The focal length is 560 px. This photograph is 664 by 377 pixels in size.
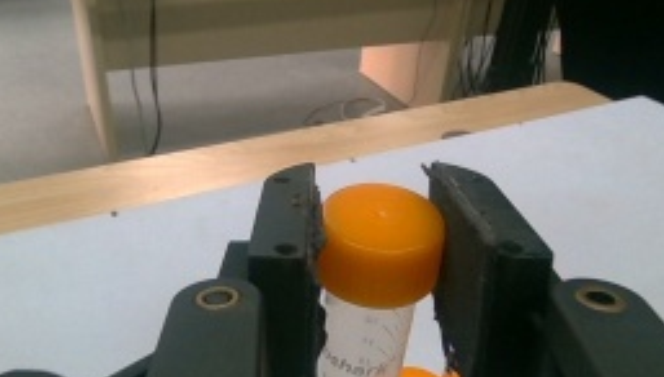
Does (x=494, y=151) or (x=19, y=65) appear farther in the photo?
(x=19, y=65)

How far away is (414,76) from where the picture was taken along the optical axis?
2.117m

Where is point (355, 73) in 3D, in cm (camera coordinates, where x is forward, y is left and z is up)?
(252.4, -10.1, 51.1)

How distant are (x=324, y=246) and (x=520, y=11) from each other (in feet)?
5.226

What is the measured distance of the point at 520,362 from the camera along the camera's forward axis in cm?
8.1

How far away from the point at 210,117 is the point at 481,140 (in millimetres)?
1619

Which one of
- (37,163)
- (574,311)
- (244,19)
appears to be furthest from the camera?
(37,163)

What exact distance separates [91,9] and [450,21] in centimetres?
109.1

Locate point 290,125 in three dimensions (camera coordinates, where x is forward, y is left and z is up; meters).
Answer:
(2.030, 0.151, 0.227)

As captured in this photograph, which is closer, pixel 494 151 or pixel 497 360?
pixel 497 360

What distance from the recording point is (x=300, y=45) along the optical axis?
1.697 metres

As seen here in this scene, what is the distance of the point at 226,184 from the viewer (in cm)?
46.9

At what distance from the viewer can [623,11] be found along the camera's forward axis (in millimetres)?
1348

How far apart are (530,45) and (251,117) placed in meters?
0.981

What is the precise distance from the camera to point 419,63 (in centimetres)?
205.7

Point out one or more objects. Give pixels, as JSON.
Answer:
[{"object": "clear tube", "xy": [378, 244]}]

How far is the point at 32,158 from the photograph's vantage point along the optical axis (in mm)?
1767

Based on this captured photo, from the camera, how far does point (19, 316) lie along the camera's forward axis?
306 mm
